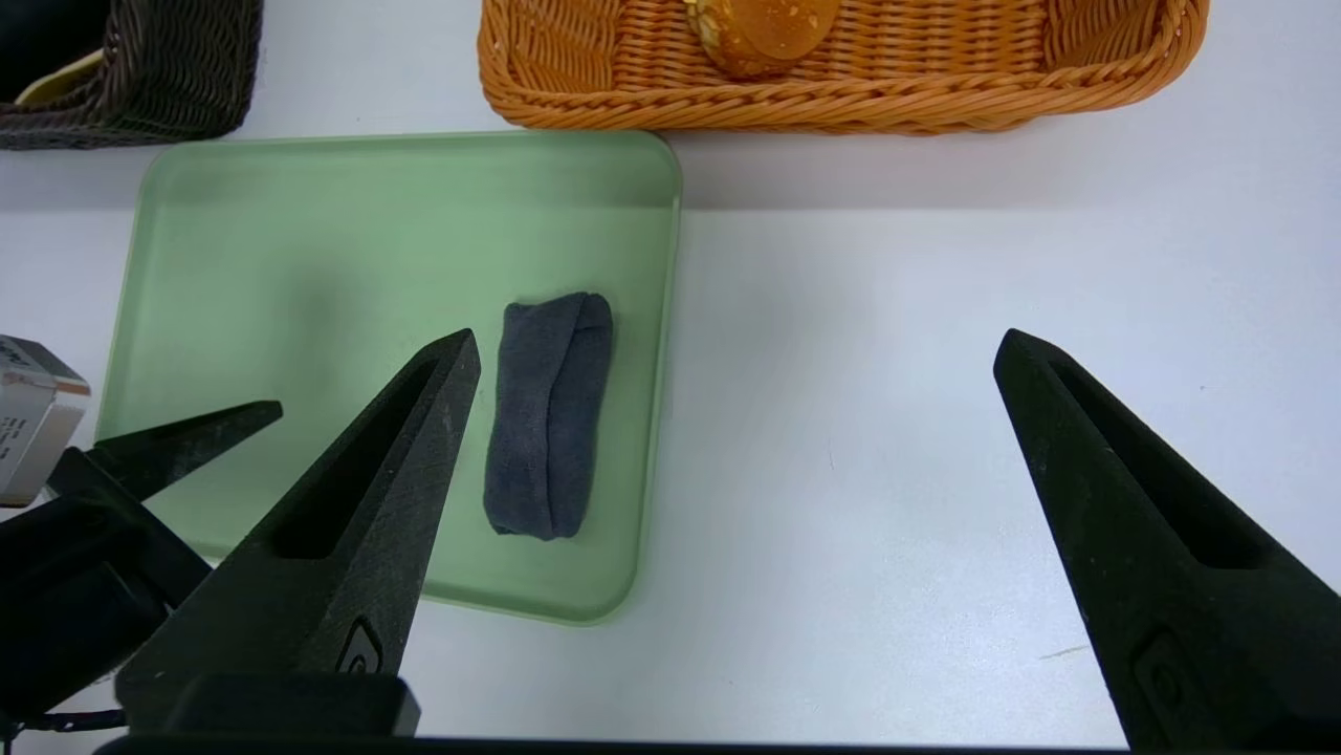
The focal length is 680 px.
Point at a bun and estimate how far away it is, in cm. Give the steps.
Position in the image: (756, 33)
Edge pixels: (700, 38), (823, 38)
Size in the image = 823 - 700 = 123 px
True size ≈ 5.9 cm
Depth = focal length × true size / size in the image = 680 × 5.9 / 123 = 32.6 cm
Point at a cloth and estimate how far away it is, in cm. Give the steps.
Position in the image: (556, 331)
Edge pixels: (533, 536), (562, 296)
Size in the image = √((562 - 533)² + (536 - 296)²) = 242 px
True size ≈ 11.8 cm
Depth = focal length × true size / size in the image = 680 × 11.8 / 242 = 33.2 cm
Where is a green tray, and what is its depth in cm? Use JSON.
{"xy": [328, 250], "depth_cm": 43.0}
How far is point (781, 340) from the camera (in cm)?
35.3
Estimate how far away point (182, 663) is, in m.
0.060
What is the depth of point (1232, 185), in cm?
31.2
